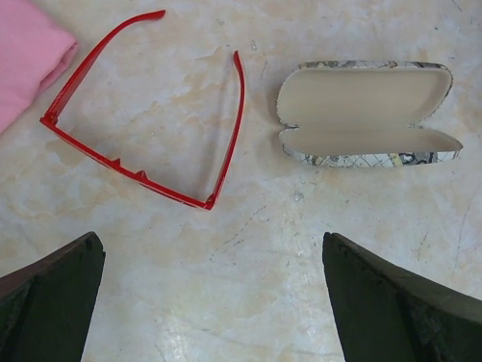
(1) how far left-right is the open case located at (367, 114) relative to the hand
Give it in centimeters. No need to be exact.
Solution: Close to 14 cm right.
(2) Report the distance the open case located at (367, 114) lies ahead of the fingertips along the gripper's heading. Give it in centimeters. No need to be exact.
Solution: Around 20 cm forward.
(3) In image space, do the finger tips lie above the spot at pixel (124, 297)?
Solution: Yes.
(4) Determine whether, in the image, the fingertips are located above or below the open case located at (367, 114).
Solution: The fingertips appear below the open case located at (367, 114) in the image.
